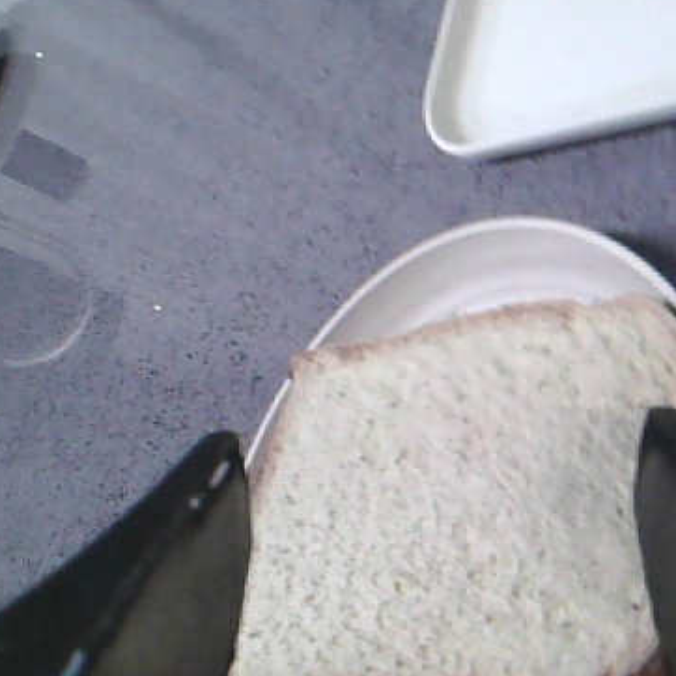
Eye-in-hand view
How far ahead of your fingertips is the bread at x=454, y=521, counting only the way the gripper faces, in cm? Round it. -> 7
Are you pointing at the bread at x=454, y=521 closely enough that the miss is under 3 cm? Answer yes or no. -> No
